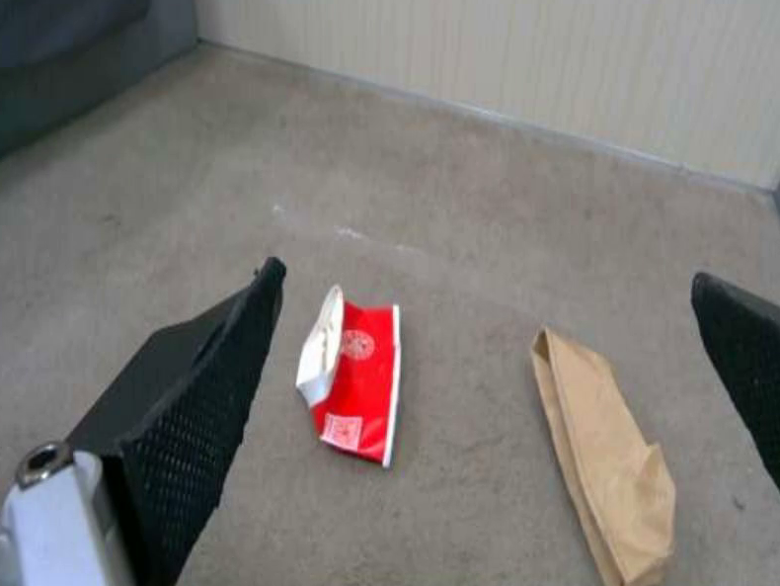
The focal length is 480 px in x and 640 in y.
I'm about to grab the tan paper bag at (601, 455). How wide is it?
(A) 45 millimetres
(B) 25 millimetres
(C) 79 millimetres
C
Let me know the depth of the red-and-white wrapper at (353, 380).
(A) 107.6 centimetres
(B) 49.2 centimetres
B
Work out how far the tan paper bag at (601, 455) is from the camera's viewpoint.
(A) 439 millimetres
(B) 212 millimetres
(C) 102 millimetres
A
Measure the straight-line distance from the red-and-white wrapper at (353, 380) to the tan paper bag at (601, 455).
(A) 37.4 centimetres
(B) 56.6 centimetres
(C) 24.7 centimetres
C
